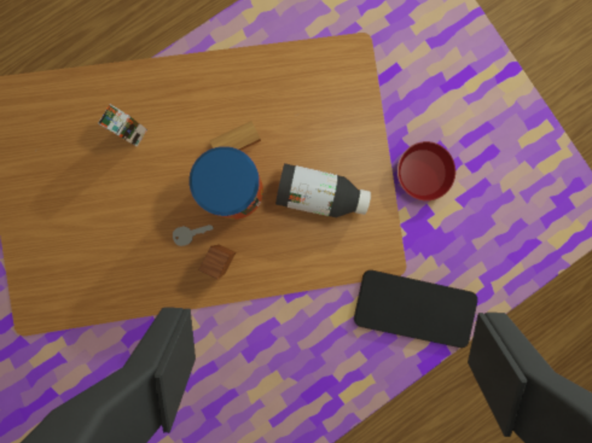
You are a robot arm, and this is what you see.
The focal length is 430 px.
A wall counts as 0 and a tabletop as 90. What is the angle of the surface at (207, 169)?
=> 90 deg.
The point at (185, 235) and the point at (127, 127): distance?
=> 5.8in.
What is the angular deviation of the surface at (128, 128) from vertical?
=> 1 deg.
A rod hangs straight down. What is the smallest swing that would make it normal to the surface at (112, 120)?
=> 0 deg.
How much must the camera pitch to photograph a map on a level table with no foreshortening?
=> 3 deg.
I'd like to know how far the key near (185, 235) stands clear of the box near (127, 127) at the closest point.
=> 4.6in.
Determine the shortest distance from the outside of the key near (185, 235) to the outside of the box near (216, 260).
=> 0.8in.
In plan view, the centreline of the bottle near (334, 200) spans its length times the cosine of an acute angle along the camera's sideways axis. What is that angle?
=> 12 deg.
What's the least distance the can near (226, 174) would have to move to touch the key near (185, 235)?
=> 0.7in.
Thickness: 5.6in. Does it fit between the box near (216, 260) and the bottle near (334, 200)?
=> No.
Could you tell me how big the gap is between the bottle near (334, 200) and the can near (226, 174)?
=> 0.7in.
